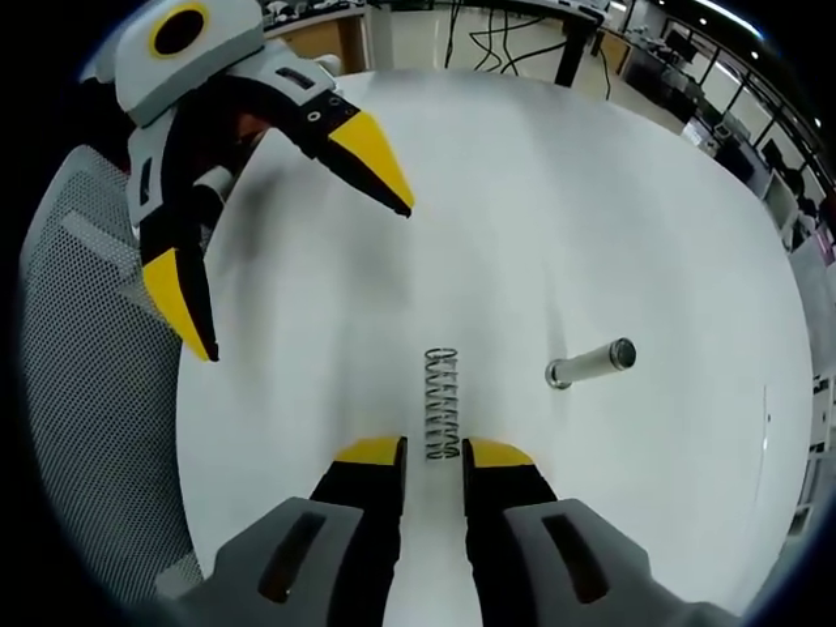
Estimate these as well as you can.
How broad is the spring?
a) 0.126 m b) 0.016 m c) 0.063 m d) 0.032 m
b

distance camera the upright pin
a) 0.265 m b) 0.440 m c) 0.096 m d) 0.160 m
c

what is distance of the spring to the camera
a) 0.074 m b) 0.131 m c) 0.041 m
b

